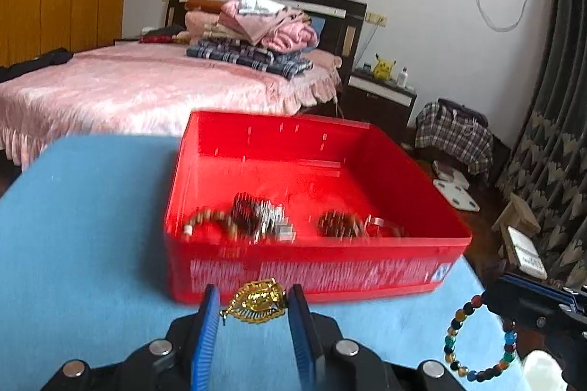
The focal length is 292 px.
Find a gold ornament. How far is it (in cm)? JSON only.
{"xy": [255, 302], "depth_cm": 12.0}
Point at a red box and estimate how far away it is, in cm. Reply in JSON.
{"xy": [300, 273], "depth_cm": 18.5}
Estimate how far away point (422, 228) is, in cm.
26.2
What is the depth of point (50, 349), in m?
0.149
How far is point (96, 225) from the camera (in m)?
0.248
